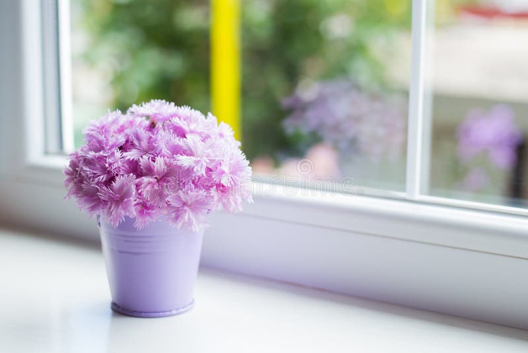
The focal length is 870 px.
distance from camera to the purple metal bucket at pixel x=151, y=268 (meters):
0.56
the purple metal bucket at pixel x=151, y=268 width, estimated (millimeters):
67
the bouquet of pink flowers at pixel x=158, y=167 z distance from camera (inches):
21
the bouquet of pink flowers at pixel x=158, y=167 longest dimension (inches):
4
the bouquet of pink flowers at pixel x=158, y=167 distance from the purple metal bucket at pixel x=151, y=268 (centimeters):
7
